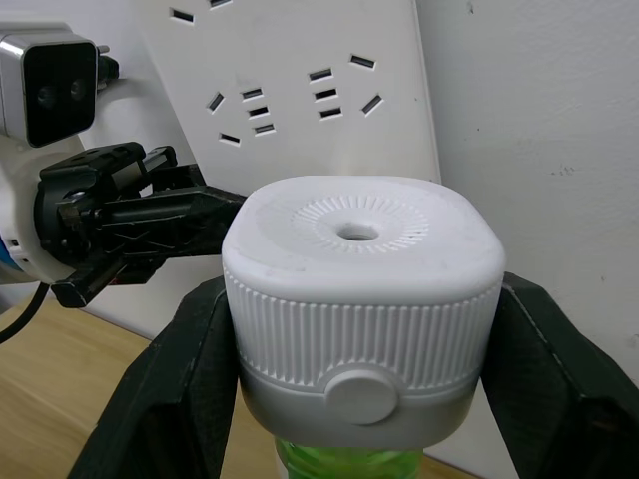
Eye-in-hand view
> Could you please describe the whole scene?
A white plastic device with a small hole in its top is held between two dark gripper fingers, with something green below it. Behind it, a white panel with socket slots stands near a pale wall, above a light wood-look surface. Part of a white and black robot arm with its own gripper comes in from the left.
> Distance from the surface at (312, 286) to the mosquito repellent heater located at (361, 299)?
approx. 8 millimeters
> The surface at (287, 222) is less than 40 millimeters from camera, true? Yes or no?
no
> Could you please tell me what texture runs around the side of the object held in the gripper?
Fine vertical ridges
> Tell me the distance from the viewpoint to the mosquito repellent heater located at (361, 299).
approx. 64 millimeters
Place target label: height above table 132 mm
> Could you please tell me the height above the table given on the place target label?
The height above the table is given as 132 mm.
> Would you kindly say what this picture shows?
A dark gripper holds a rounded white plastic device with a green part beneath it, while another robot arm is visible at the left.
